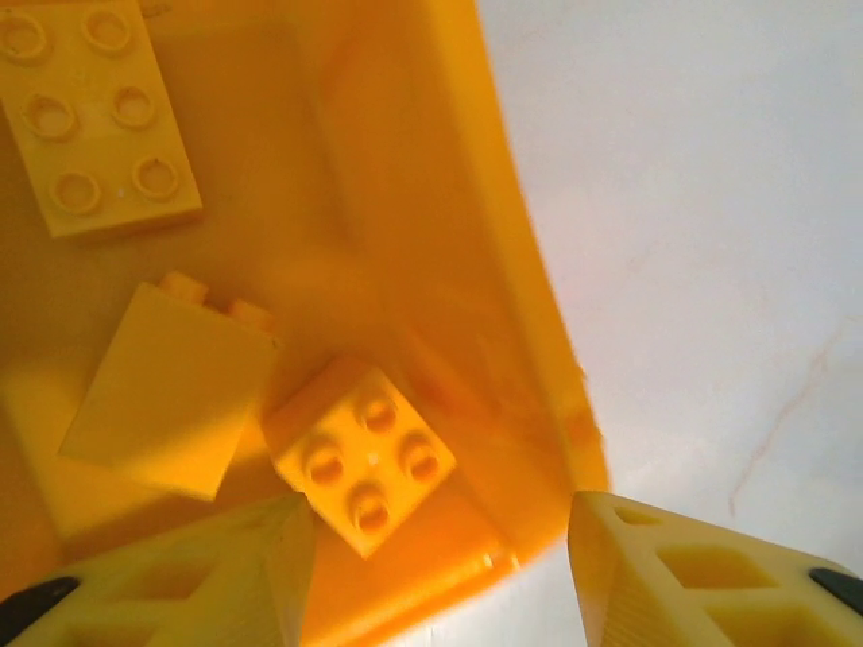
> Cropping away the half of the image without the yellow lego near column 82, row 88, which half would be kept, right or left?
Left.
> Cropping slivers off the image's lower edge, which object is lost sooner, the yellow lego near column 82, row 88 or the yellow-orange lego near column 175, row 391?
The yellow-orange lego.
> For the longest reach from an image edge to the yellow lego near column 82, row 88, should the arm enter from the left or right edge?
Right.
